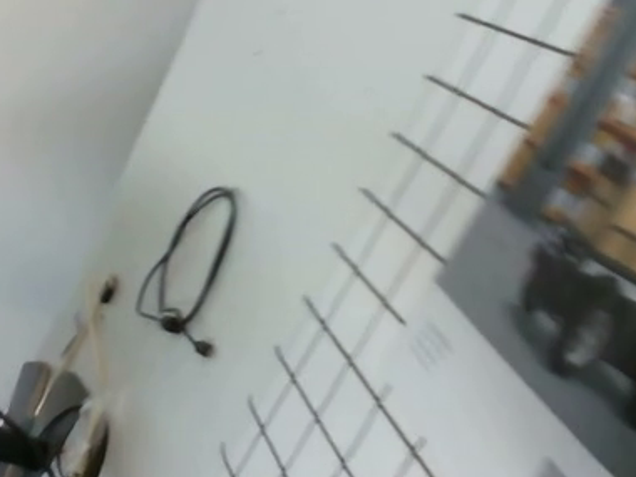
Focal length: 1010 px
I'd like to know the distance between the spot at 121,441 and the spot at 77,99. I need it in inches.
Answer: Somewhere around 27.6 inches.
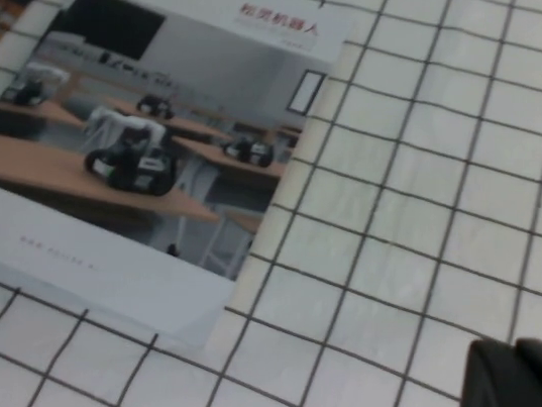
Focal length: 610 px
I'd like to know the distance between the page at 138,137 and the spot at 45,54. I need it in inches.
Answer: Somewhere around 4.4 inches.
